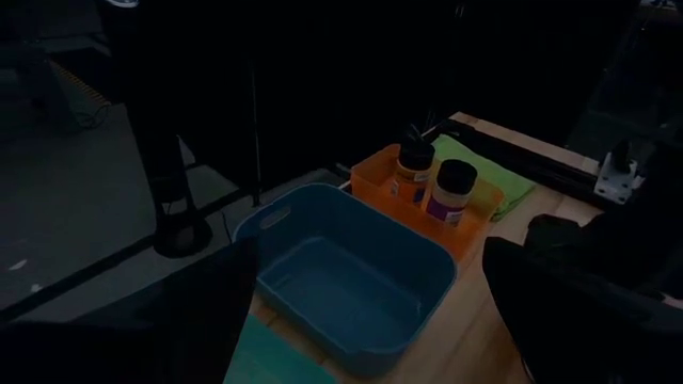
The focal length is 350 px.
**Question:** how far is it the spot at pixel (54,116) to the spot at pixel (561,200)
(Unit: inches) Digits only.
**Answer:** 120

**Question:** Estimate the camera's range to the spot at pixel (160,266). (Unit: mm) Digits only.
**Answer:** 1447

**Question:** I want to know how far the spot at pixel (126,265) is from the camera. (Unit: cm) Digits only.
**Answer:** 144

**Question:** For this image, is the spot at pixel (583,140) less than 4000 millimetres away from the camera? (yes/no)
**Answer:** Yes.

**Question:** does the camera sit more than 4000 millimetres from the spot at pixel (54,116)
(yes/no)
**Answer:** No.

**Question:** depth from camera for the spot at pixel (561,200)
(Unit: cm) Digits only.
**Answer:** 59

